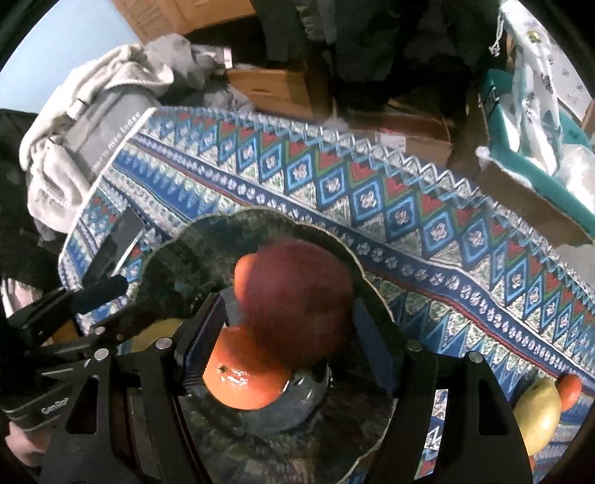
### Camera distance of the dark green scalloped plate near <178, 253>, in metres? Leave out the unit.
0.214

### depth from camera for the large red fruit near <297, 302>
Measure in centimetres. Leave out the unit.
12.1

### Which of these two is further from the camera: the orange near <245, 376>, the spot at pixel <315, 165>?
spot at pixel <315, 165>

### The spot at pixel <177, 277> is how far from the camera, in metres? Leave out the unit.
0.227

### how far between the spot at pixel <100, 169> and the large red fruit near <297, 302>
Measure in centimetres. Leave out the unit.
49.6

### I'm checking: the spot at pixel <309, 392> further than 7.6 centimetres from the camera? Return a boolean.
True

